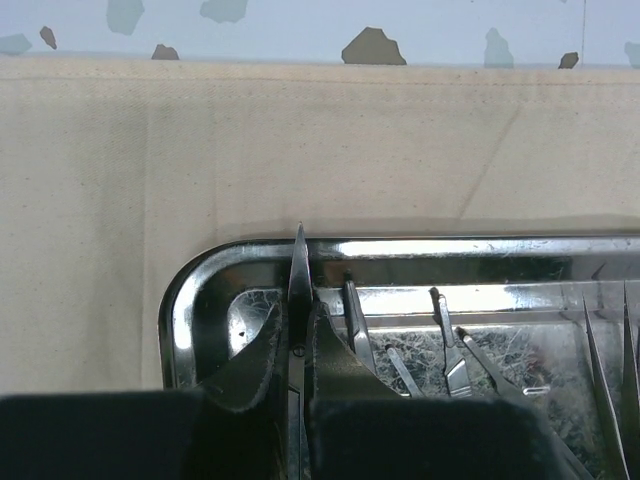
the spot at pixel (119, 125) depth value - 13.4 cm
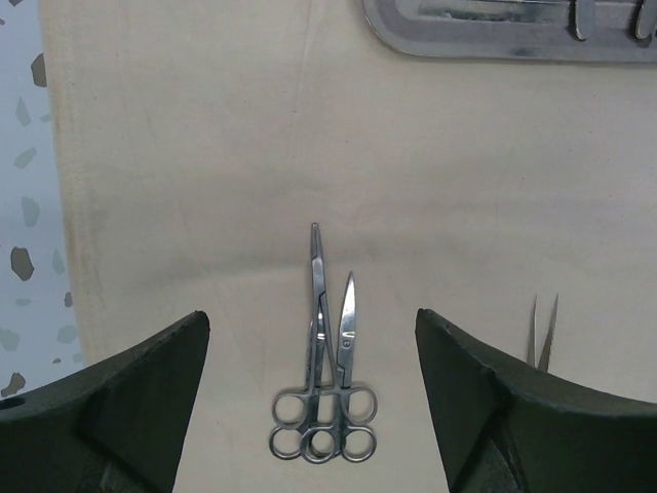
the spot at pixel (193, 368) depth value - 13.0 cm
